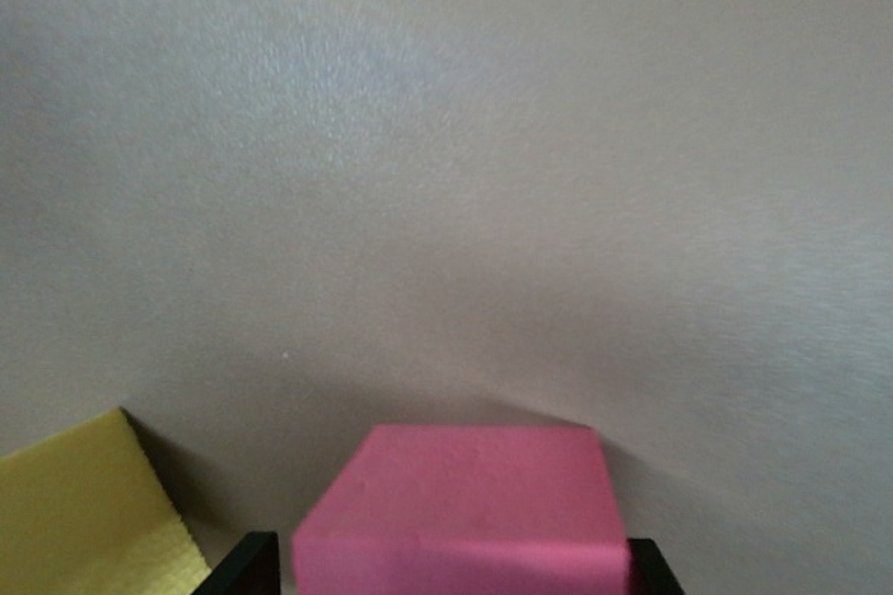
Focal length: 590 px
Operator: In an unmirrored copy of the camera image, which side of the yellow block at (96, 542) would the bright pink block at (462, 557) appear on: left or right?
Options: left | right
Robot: right
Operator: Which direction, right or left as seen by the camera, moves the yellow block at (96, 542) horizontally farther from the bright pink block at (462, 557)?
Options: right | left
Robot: left
